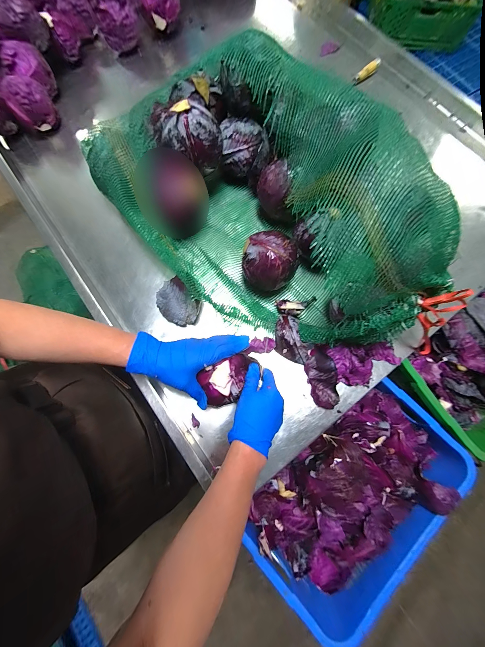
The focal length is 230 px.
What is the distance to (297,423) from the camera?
18.25 inches

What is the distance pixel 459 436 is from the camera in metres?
0.64

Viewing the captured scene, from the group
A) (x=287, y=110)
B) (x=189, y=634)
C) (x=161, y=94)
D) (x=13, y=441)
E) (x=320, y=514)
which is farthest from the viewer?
(x=320, y=514)

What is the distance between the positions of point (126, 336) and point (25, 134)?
68.6cm

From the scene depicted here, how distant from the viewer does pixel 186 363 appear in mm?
354

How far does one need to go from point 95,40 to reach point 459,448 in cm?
159.2

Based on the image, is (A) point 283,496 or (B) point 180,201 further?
(A) point 283,496

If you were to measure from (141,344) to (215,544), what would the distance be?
0.26m

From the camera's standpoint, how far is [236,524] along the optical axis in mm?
273

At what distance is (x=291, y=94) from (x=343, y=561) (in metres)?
1.08

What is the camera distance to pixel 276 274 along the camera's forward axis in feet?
1.44

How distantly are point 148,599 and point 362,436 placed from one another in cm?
56.3

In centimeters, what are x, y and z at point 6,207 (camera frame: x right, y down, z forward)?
(-141.8, -69.8, 139.0)

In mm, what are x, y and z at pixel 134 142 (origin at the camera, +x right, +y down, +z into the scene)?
(-208, -348, 446)

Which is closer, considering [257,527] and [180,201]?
[180,201]

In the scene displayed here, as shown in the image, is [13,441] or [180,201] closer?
[13,441]

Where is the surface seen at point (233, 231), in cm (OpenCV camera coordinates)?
(-2.1, -22.7, 56.8)

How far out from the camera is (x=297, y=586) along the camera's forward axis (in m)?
0.66

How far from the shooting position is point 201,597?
0.23 metres

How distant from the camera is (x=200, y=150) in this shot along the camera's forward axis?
46.6cm

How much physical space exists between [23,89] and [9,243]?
4.588ft

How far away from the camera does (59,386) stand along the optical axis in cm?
32.8

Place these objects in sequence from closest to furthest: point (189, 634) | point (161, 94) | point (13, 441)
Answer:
point (13, 441)
point (189, 634)
point (161, 94)
